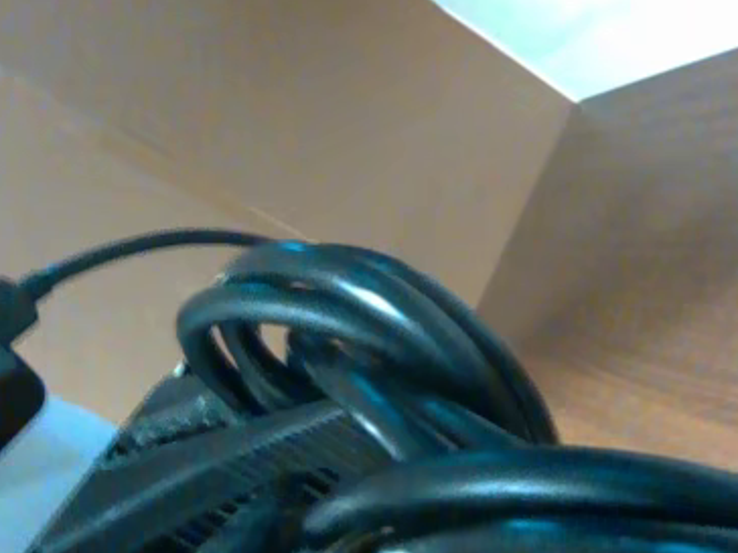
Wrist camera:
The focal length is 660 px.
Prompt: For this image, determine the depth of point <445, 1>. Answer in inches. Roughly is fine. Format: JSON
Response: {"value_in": 39}

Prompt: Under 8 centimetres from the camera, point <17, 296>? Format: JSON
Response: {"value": false}

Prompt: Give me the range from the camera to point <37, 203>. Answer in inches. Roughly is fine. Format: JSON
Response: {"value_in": 34}

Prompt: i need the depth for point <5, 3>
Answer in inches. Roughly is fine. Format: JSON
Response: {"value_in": 33}

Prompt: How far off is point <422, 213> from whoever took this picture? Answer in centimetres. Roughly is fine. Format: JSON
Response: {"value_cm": 100}

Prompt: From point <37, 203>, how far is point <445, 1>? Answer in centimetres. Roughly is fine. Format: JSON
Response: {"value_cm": 64}

